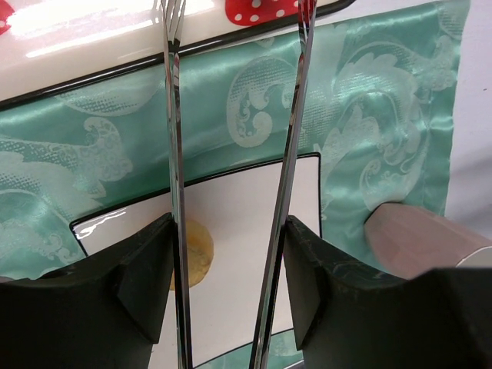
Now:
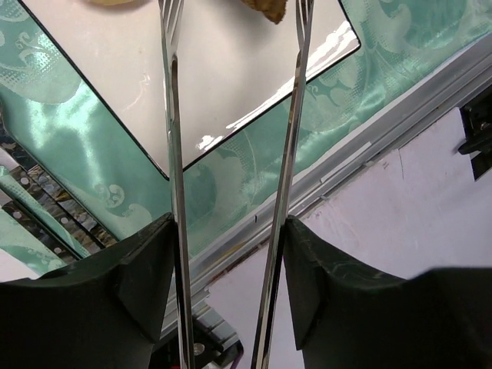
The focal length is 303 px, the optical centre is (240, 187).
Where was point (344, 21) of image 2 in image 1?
hidden
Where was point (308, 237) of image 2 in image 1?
on the gripper
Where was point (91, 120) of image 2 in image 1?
hidden
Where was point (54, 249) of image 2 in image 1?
out of view
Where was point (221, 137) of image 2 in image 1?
[205, 359]
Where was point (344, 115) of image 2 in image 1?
hidden
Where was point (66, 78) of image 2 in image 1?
hidden
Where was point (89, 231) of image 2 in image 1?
out of view
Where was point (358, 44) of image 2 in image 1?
hidden
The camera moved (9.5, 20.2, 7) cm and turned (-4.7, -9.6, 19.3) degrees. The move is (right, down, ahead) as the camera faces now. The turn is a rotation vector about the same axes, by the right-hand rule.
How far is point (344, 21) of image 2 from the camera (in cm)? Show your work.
In image 1: hidden, so can't triangulate
Depth ≈ 26.6 cm
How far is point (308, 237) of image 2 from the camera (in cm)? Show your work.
In image 1: it moves with the camera, so can't triangulate
Depth ≈ 11.1 cm
